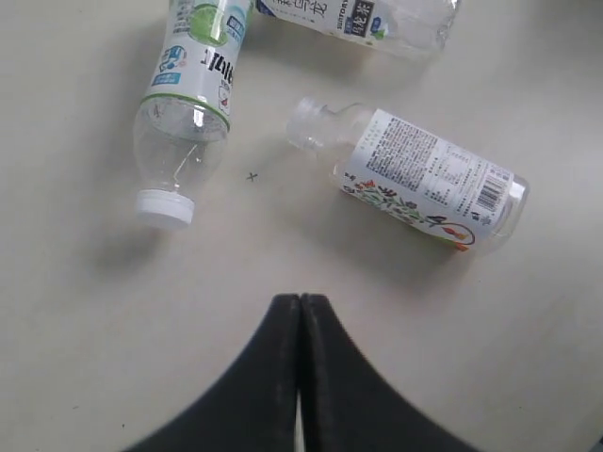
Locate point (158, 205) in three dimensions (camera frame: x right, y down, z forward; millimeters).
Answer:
(-97, 1, 321)

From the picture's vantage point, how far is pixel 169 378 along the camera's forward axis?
1.093 ft

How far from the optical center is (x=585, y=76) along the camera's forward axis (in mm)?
440

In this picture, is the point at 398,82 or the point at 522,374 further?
the point at 398,82

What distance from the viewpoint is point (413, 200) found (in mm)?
335

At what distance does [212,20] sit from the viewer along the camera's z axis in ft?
1.20

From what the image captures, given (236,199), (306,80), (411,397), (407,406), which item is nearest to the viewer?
(407,406)

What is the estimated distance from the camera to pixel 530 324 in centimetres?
35.9

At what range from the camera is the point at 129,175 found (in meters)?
0.39

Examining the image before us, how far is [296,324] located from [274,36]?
0.39 m

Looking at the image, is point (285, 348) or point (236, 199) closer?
point (285, 348)

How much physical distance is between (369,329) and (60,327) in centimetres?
22.8

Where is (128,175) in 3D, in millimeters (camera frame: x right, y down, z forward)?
(-142, -24, 386)

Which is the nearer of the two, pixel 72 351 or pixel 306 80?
pixel 72 351

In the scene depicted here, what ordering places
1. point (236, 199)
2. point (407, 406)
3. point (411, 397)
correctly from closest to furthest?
point (407, 406) < point (411, 397) < point (236, 199)

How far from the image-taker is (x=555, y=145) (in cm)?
41.3

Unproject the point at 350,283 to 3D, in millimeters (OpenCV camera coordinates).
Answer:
(39, 62, 363)

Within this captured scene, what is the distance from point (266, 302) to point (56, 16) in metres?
0.33

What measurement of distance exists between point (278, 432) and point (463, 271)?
1.104 ft

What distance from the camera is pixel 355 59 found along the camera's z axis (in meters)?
0.44

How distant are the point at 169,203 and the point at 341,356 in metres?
0.26

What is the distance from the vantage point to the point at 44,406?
324 mm
